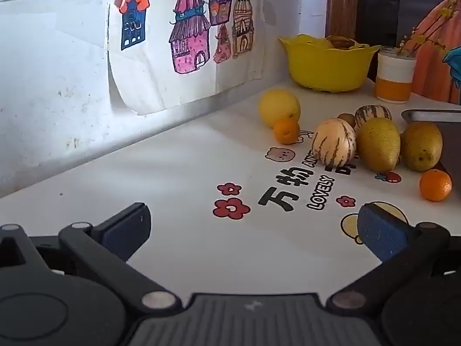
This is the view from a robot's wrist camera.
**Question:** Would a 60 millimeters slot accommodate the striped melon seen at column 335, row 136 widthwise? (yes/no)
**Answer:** Yes.

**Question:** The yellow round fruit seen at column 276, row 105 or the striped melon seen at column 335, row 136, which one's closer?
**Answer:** The striped melon.

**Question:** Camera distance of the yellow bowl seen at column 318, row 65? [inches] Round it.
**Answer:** About 24 inches.

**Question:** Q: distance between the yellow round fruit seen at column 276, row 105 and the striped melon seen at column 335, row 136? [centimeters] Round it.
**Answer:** About 11 centimeters.

